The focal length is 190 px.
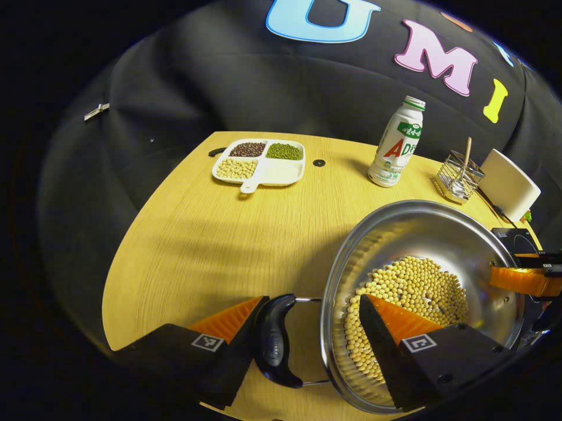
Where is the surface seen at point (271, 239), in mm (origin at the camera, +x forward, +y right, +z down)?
(230, -13, 40)

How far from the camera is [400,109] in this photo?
0.224 meters

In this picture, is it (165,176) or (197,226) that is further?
(165,176)

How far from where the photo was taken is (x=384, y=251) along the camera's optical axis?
18.9 centimetres

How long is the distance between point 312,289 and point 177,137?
0.665 m

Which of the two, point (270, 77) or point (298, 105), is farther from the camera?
point (298, 105)

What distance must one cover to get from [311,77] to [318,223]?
49.5cm

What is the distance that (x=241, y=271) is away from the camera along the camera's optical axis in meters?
0.196

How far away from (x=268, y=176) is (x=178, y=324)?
26.7cm

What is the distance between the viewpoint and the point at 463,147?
0.496m

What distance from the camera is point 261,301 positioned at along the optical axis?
0.129 m

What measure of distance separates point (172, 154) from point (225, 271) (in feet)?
1.993

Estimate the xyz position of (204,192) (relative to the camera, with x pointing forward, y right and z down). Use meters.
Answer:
(0.291, -0.128, -0.033)

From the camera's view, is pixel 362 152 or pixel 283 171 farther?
pixel 362 152

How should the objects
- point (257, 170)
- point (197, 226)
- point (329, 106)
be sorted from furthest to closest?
point (329, 106) > point (257, 170) > point (197, 226)

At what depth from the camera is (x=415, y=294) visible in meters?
0.157

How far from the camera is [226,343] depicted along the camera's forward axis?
2.67 inches

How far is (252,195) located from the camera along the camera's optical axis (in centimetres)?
29.0

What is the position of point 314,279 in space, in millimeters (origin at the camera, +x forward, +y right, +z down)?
(190, 34, 85)

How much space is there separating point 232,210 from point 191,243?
79 mm

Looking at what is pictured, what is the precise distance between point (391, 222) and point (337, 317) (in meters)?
0.125

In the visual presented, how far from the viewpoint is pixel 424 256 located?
0.625 feet

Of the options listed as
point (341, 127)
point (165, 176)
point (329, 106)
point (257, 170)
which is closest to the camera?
point (257, 170)
